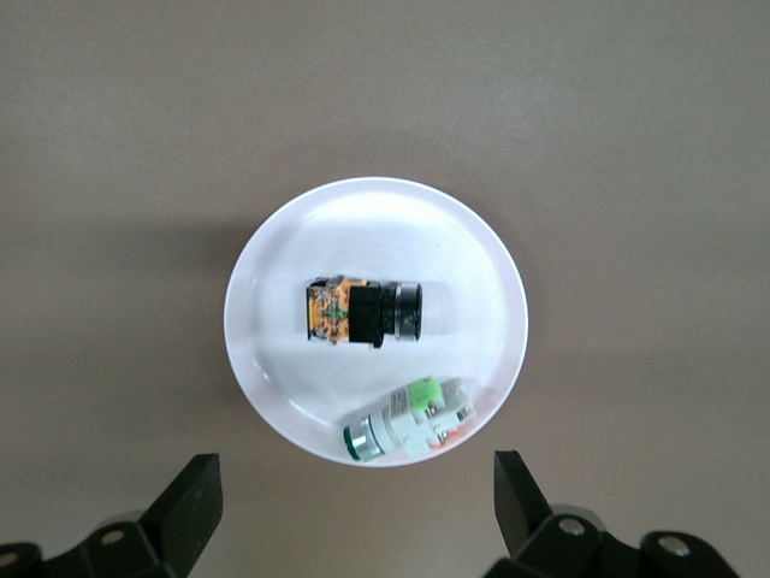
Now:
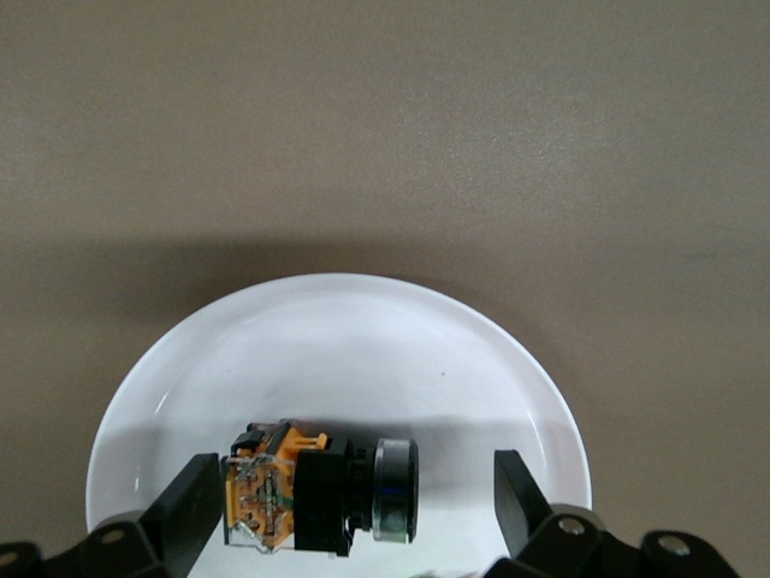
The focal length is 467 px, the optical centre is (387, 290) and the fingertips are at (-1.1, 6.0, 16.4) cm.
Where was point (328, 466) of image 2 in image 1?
[369, 293]
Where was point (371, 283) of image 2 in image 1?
[393, 183]
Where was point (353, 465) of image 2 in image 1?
[383, 295]
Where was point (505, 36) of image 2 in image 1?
[478, 28]
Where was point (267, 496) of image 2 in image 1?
[333, 311]
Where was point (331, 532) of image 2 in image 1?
[370, 331]
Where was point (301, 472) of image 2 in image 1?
[353, 296]
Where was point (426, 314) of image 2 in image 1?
[428, 205]
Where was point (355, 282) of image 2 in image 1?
[383, 183]
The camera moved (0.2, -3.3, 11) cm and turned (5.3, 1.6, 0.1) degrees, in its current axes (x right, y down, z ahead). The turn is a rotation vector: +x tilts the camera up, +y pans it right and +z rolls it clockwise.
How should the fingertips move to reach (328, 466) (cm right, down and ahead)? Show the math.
Match in image 1: (369, 293)
Lens distortion: small
Without the rotation = (369, 293) rotated by (-5.3, -1.6, -0.1) degrees = (356, 336)
Disparity in y = 336 - 466 = -130 px
Pixels from centre = 336 - 290 = 46 px
Depth = (focal length * move down - pixels from centre * move ahead) / disparity = (467 * (-3.3) - 46 * 11) / (-130) = (-1541.1 - 506) / (-130) = -2047.1 / (-130) = 15.7 cm
Right of the camera = (x - centre x) * depth / focal length = (328 - 387) * 15.7 / 467 = -2.0 cm
Down from the camera = (y - centre y) * depth / focal length = (466 - 290) * 15.7 / 467 = 5.9 cm
Offset = (right, down, depth) - fingertips = (-2.0, 5.9, 15.7) - (-1.1, 6.0, 16.4) = (-0.9, -0.1, -0.7) cm
Between the fingers? yes
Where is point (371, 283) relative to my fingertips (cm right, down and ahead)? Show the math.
Match in image 1: (393, 183)
Lens distortion: small
Without the rotation = (393, 183) rotated by (-5.3, -1.6, -0.1) degrees = (380, 228)
Disparity in y = 228 - 283 = -55 px
Pixels from centre = 228 - 290 = -62 px
Depth = (focal length * move down - pixels from centre * move ahead) / disparity = (467 * (-3.3) - (-62) * 11) / (-55) = (-1541.1 - (-682)) / (-55) = -859.1 / (-55) = 15.6 cm
Right of the camera = (x - centre x) * depth / focal length = (371 - 387) * 15.6 / 467 = -0.5 cm
Down from the camera = (y - centre y) * depth / focal length = (283 - 290) * 15.6 / 467 = -0.2 cm
Offset = (right, down, depth) - fingertips = (-0.5, -0.2, 15.6) - (-1.1, 6.0, 16.4) = (0.6, -6.2, -0.8) cm
Between the fingers? no
